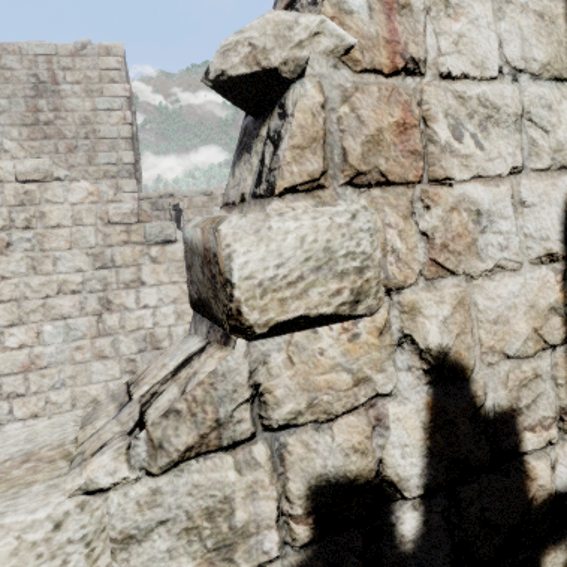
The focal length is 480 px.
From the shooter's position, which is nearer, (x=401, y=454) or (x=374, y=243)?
(x=374, y=243)

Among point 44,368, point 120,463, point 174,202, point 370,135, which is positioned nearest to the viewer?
point 120,463

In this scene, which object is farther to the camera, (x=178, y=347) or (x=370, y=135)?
(x=178, y=347)

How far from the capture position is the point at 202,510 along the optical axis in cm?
184

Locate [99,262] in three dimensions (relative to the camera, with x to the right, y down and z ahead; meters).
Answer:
(-3.93, -0.49, 10.25)

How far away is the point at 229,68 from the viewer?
6.63 feet

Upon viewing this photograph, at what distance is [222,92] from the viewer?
2188 mm

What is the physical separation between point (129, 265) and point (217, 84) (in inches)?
351

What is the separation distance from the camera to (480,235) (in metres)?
2.32

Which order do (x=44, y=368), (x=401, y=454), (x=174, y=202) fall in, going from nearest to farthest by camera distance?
(x=401, y=454) → (x=44, y=368) → (x=174, y=202)

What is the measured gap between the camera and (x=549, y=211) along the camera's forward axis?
2.51m

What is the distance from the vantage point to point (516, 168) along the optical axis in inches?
94.3

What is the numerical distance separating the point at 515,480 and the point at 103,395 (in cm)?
951

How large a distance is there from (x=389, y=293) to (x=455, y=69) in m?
1.13

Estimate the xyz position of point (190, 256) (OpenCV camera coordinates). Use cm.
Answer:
(-45, -14, 233)

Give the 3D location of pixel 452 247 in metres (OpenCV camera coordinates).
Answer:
(0.80, -0.18, 2.25)

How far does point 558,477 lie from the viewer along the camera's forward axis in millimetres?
2640

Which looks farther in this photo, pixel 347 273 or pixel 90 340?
pixel 90 340

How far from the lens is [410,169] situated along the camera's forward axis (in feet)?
6.96

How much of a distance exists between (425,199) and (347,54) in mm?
733

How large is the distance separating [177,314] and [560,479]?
364 inches

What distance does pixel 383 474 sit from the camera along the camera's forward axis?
217 cm

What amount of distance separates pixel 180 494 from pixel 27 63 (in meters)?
15.6
